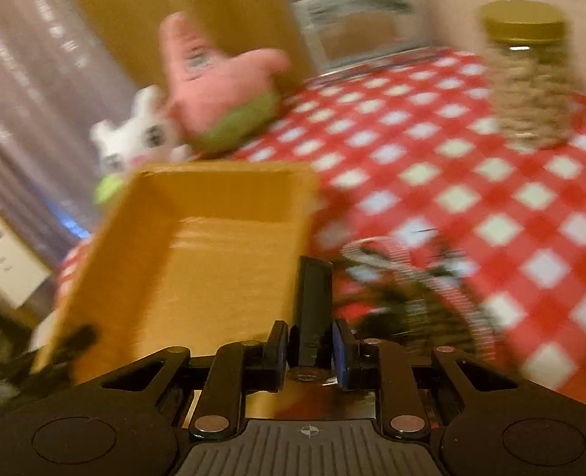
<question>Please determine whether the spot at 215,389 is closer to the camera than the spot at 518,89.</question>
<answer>Yes</answer>
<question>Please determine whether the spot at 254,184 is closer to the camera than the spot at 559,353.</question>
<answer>No</answer>
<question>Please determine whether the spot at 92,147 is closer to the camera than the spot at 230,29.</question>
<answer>No</answer>
